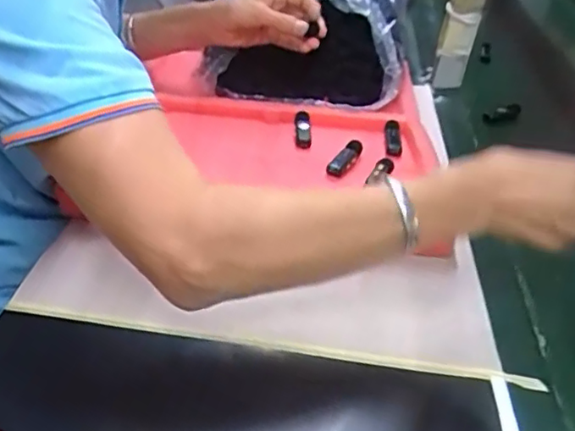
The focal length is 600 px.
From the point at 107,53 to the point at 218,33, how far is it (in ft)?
1.398

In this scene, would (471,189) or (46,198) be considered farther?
(46,198)

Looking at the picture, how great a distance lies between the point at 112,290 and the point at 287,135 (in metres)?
0.303

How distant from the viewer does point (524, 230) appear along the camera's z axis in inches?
17.95

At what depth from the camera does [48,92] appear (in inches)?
14.05

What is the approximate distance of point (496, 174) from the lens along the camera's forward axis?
1.400 ft

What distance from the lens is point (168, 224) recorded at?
360 millimetres

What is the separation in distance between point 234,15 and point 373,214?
443mm

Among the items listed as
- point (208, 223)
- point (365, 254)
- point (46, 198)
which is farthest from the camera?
point (46, 198)

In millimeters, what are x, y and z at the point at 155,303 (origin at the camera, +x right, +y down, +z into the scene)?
(-102, 68, 464)

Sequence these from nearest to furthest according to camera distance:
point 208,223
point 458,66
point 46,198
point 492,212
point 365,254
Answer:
1. point 208,223
2. point 365,254
3. point 492,212
4. point 46,198
5. point 458,66

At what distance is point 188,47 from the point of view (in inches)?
32.09

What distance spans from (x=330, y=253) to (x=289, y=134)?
0.332 meters

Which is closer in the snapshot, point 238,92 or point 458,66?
point 238,92

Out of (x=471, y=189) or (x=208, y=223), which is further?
(x=471, y=189)

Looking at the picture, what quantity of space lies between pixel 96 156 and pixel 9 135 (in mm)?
69

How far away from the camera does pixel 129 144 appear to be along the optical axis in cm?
36.8

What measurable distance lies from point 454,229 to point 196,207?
0.195 metres

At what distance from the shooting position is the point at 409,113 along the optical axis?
28.72 inches

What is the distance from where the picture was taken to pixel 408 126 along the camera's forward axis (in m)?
0.706

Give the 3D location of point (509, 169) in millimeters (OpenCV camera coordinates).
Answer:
(159, -33, 428)

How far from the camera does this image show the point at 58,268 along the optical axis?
481 mm

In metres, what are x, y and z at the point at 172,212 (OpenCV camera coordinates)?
(-0.069, -0.002, 0.360)
